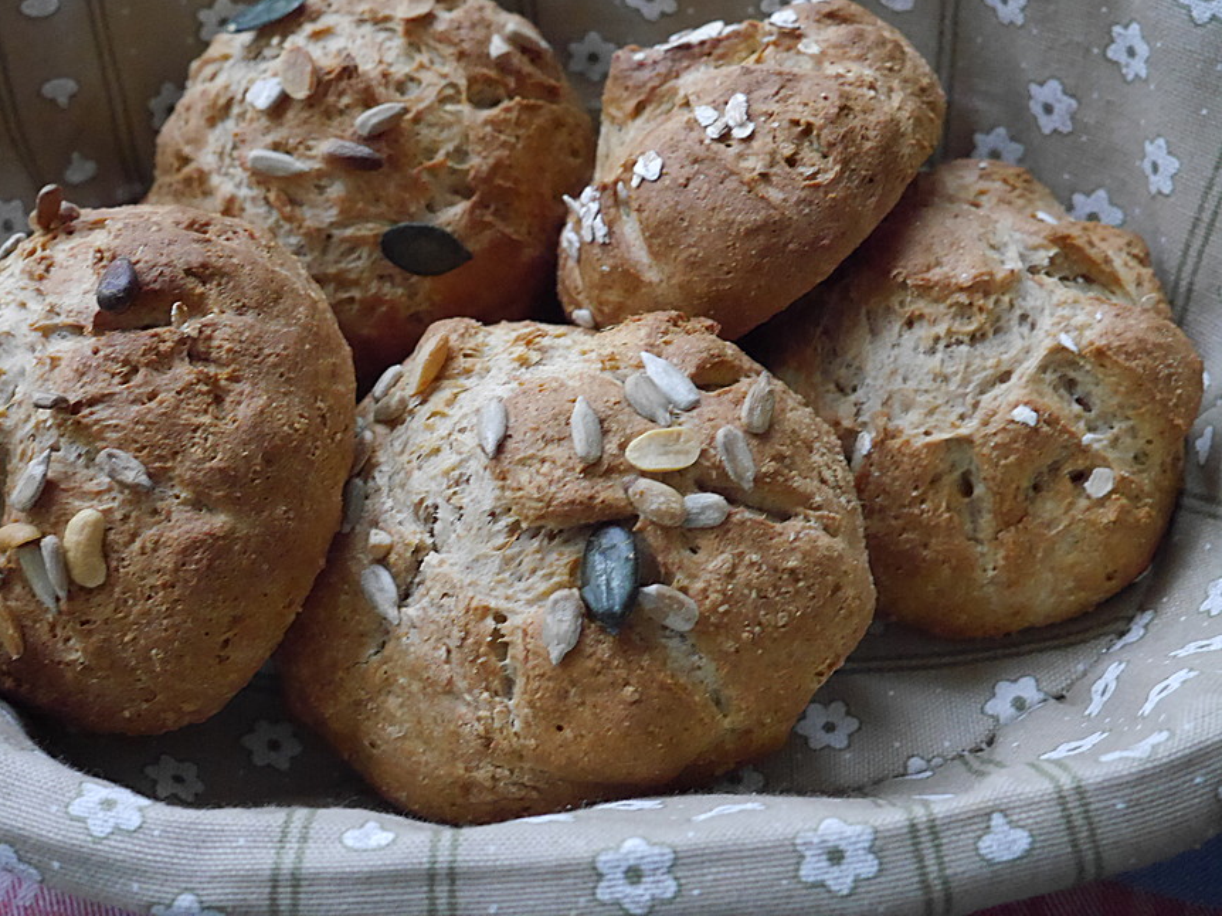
Q1. Would the bread roll with sunflower seeds at (577, 569) go between two walls 0.11 m apart? Yes or no?
A1. Yes.

Q2. I'm wondering whether the green pumpkin seed at (423, 248) is less wide than 0.02 m. Yes or no?
A2. Yes.

Q3. Camera distance of the bread roll with sunflower seeds at (577, 569) in metres?
A3. That's 0.278 m.

Q4. Need to know how long the green pumpkin seed at (423, 248) is before moving on. Measure in metres.
A4. around 0.015 m

Q5. Give me the depth of the green pumpkin seed at (423, 248). Measure in metres.
A5. Looks like 0.324 m.

